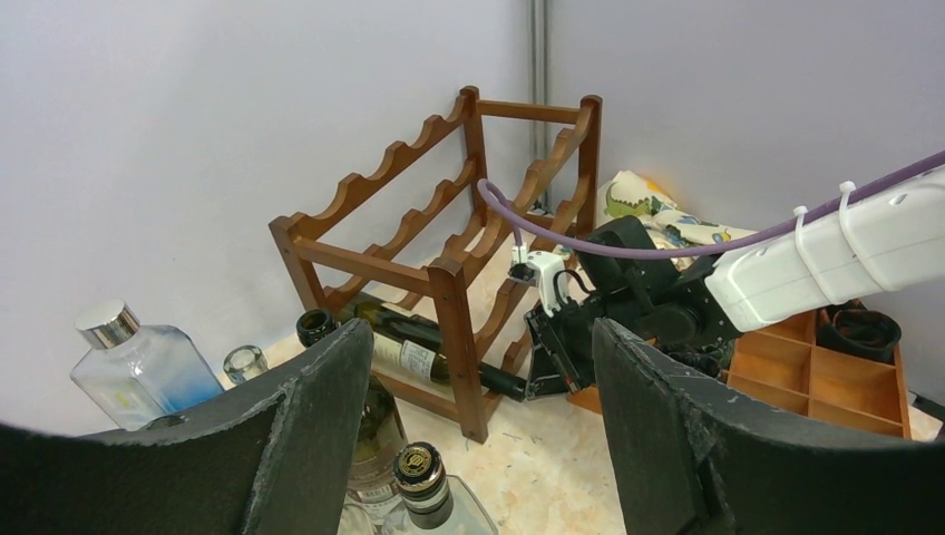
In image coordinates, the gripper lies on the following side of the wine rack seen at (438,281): right.
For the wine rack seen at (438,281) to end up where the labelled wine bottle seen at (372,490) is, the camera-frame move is 61 millimeters left, 192 millimeters down and 10 millimeters forward.
